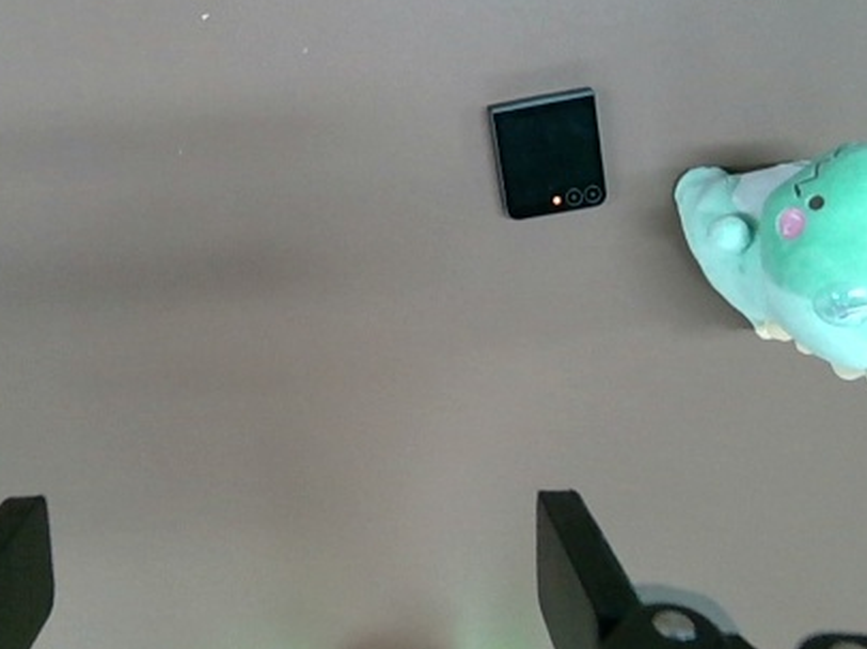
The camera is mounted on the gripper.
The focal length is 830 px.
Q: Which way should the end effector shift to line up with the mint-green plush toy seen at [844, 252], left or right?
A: right
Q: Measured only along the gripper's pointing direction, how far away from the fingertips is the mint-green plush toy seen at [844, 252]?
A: 25.8cm from the fingertips.
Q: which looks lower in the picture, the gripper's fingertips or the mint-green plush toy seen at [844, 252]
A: In the picture, the gripper's fingertips appear lower than the mint-green plush toy seen at [844, 252].
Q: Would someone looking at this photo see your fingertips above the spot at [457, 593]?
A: Yes.
